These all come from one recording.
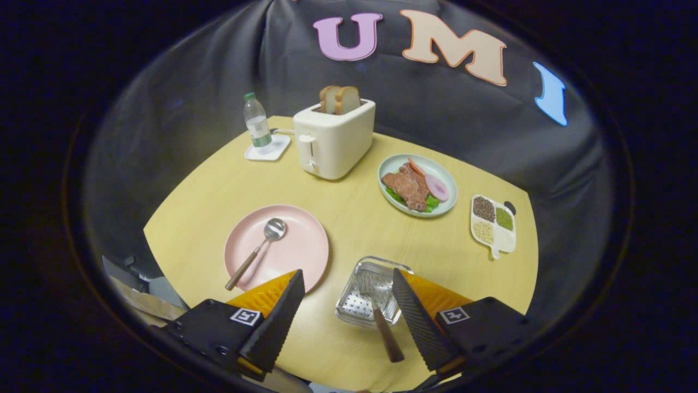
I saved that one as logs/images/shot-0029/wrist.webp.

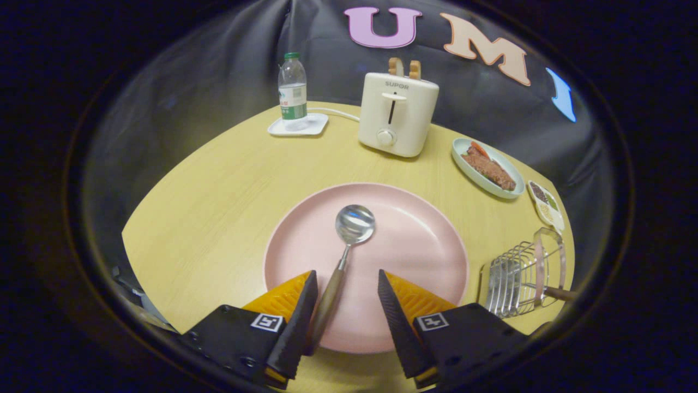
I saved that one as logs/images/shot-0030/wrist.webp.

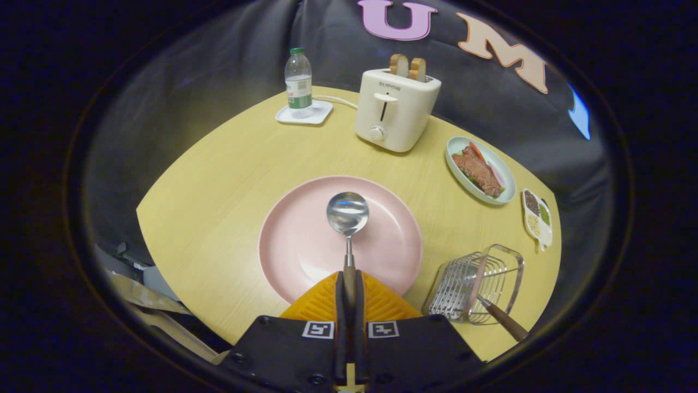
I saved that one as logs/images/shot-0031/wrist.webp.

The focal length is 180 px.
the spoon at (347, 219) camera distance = 18.8 cm.
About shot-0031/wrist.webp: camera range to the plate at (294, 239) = 22.8 cm.
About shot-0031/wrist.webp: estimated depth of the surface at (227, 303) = 17.1 cm.
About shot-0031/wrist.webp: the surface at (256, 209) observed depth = 25.9 cm.
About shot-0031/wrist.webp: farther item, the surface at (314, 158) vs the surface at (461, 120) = The surface at (461, 120).
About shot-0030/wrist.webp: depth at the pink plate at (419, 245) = 19.4 cm.
